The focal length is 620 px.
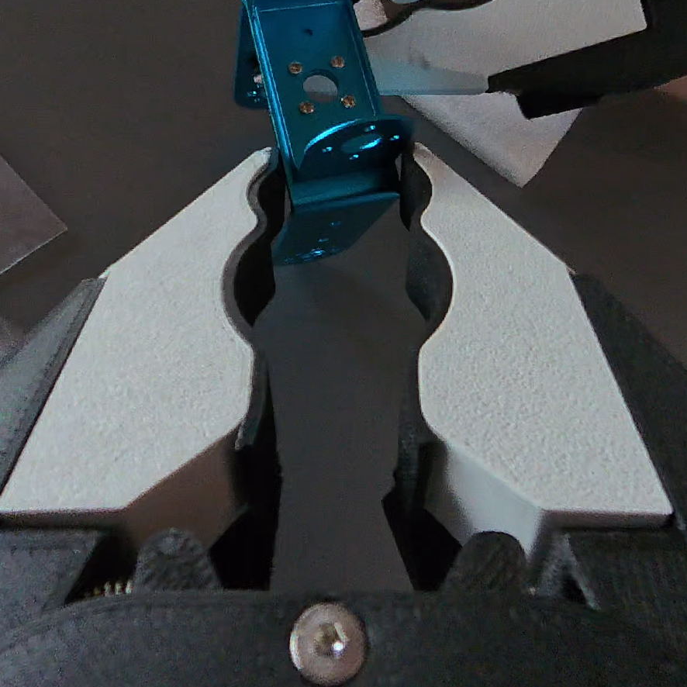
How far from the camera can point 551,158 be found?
23.1 cm

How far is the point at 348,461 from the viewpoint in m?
0.184

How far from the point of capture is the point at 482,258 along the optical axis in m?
0.097

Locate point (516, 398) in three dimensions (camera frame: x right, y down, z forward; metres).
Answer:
(0.021, 0.005, 0.078)

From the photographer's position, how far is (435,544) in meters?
0.182

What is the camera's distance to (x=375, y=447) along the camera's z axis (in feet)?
0.615

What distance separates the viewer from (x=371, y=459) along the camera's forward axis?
7.34 inches

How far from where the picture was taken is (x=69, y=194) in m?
0.180

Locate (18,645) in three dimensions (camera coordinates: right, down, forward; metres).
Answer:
(-0.026, 0.023, 0.057)

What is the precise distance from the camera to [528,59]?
0.145 meters

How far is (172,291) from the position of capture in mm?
92
